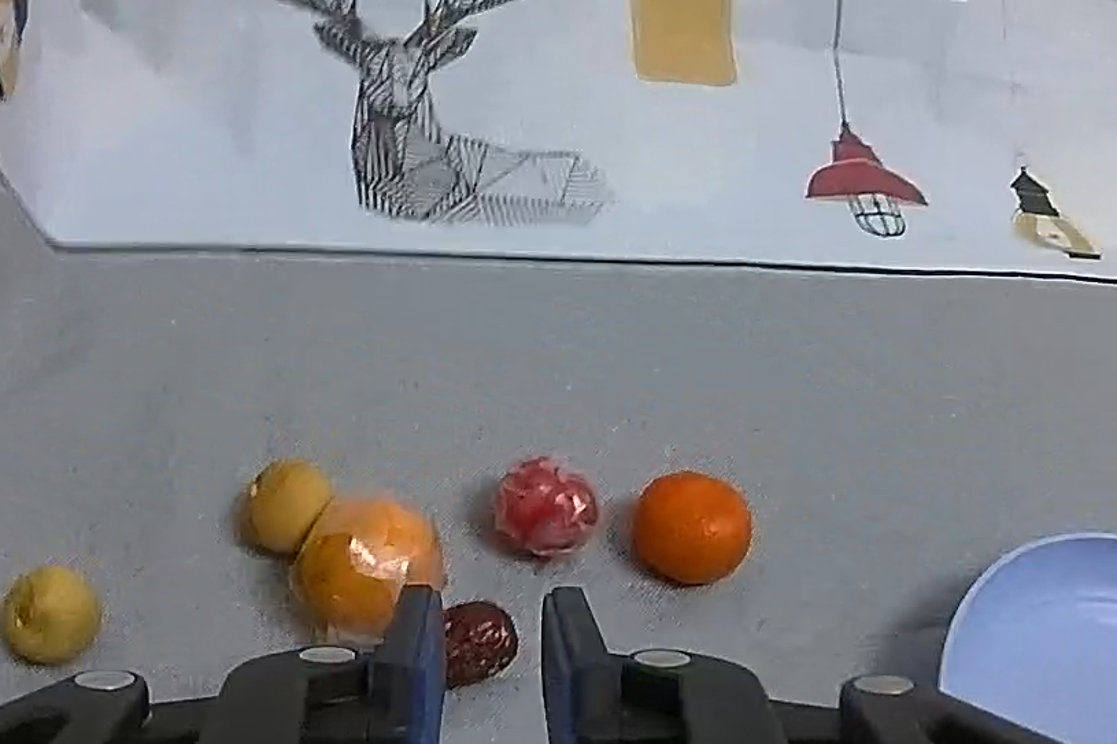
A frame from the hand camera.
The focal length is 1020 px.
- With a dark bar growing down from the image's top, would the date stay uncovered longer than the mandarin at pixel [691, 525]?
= yes
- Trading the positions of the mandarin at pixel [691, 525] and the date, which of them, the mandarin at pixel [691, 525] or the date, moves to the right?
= the date
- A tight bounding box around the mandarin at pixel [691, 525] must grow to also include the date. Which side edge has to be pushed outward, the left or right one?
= left
